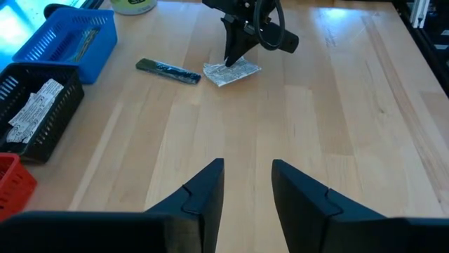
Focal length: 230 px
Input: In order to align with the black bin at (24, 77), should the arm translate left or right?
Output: left
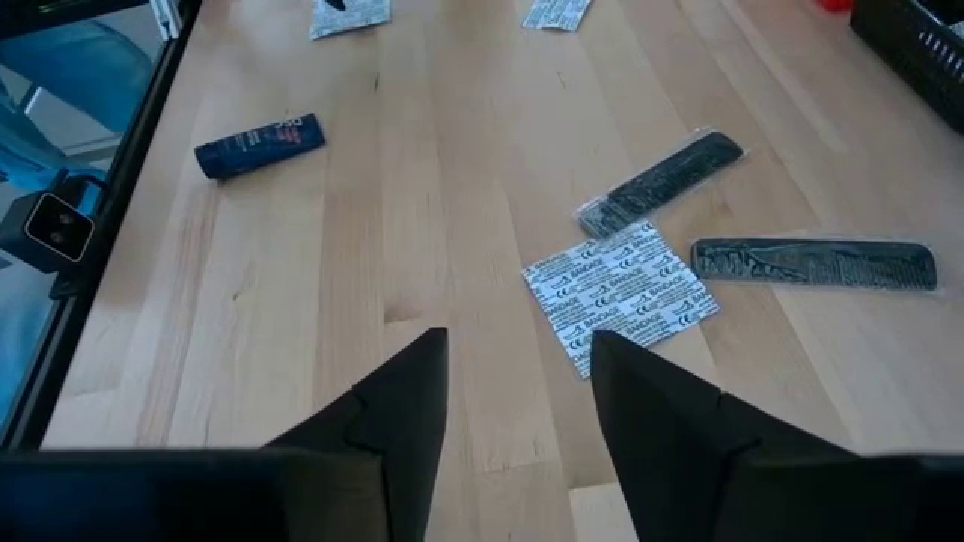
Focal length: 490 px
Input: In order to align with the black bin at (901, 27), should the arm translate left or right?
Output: right
